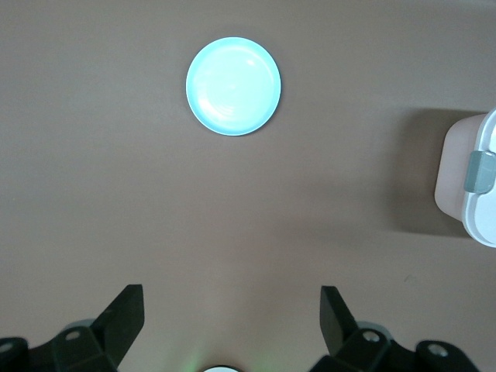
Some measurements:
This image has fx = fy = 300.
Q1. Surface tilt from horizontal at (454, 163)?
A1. 81 deg

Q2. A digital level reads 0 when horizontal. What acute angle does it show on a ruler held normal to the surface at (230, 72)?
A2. 89 deg

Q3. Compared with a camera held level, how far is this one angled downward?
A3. 81 deg

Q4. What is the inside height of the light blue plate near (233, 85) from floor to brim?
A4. 9 millimeters

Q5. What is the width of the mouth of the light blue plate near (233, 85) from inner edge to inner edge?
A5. 169 millimeters

